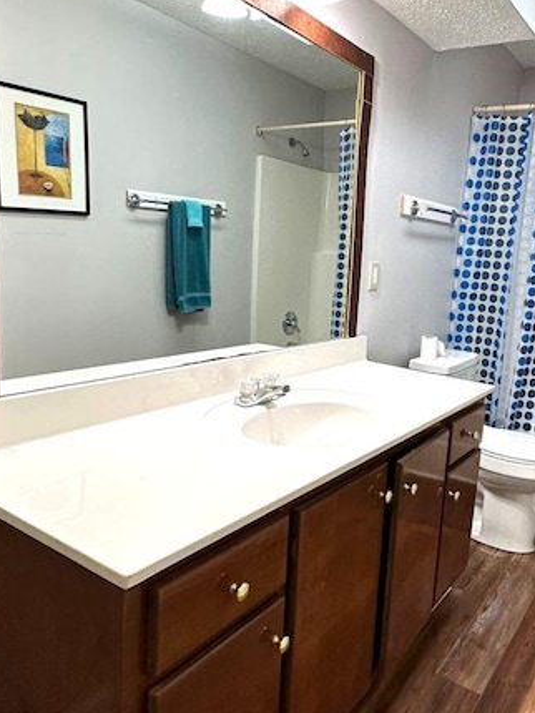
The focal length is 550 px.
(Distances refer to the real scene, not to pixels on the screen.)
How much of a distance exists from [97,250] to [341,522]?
2.78 feet

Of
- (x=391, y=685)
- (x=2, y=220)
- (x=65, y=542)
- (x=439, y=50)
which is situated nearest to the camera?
(x=65, y=542)

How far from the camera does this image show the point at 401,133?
2150 mm

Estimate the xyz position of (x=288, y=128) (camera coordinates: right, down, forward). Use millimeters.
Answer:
(83, -748, 1757)

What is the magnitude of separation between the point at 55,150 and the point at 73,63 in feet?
0.65

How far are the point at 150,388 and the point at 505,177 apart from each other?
207 cm

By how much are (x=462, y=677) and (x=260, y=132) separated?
1804 mm

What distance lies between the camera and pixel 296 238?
1854 millimetres

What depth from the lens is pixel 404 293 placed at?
2395 millimetres

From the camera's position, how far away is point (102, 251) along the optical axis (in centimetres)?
138

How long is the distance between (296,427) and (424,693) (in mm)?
881

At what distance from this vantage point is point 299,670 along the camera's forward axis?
114 cm

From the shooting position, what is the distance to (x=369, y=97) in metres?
1.94

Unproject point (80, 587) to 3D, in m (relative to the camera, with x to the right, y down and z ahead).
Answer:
(-0.26, 0.33, 0.85)

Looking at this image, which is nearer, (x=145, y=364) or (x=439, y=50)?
(x=145, y=364)

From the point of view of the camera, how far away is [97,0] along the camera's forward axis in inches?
49.3

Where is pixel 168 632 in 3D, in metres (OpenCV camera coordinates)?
(-0.13, 0.40, 0.84)

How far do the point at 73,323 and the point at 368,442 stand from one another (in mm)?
727

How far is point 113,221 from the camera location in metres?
1.39

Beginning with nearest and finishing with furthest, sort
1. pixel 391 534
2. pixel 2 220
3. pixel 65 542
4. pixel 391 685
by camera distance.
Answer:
pixel 65 542 → pixel 2 220 → pixel 391 534 → pixel 391 685

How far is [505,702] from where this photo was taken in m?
1.57

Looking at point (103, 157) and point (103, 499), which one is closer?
point (103, 499)
